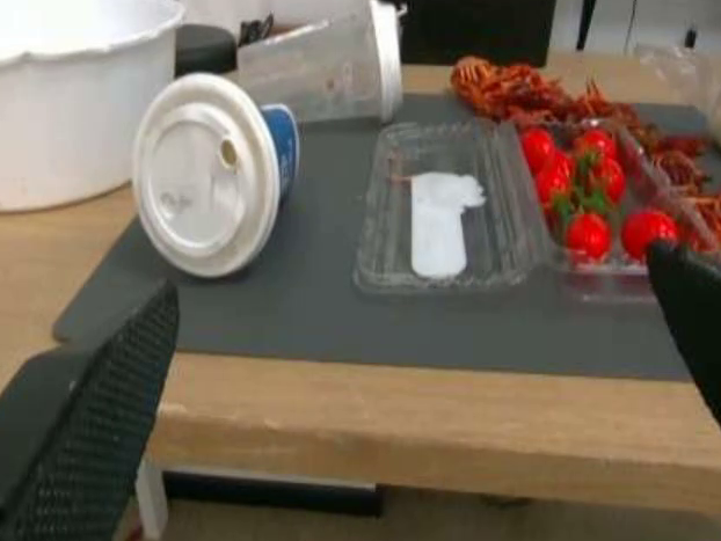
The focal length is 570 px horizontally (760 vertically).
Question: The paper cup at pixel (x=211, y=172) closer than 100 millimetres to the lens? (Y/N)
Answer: N.

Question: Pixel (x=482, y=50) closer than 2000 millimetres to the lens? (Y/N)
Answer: Y.

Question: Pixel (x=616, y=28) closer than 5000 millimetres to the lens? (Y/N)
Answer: Y.

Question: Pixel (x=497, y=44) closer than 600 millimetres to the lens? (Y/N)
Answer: N.

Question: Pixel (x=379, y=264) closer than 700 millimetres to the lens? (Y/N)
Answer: Y.

